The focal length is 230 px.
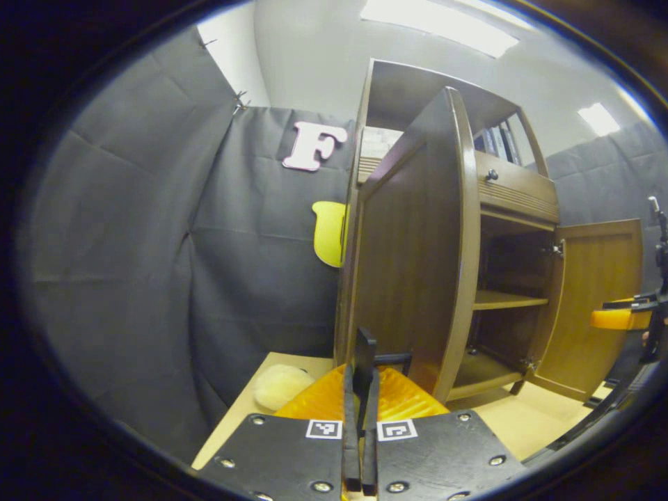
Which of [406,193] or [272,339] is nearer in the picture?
[406,193]

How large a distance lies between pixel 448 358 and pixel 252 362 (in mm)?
924

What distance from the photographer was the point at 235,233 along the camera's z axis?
0.853 metres

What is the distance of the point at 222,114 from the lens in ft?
2.693

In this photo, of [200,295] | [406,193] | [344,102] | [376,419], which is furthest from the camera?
[344,102]

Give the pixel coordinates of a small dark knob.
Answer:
[396,359]

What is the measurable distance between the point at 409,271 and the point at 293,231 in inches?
30.45

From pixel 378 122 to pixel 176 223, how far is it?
921mm

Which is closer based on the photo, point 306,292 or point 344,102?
point 306,292

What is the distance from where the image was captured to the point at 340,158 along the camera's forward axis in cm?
103.4

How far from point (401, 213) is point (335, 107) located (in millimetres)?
2583

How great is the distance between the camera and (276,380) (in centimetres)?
45.0

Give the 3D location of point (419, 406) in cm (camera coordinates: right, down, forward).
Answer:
(3.7, 8.3, 7.4)

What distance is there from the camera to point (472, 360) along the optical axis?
0.583m

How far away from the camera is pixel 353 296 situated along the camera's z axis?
37.6 cm

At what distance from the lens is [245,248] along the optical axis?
2.813 ft

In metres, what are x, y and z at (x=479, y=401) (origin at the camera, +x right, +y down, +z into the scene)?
(0.426, 0.534, 0.418)

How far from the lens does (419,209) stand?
0.620 feet
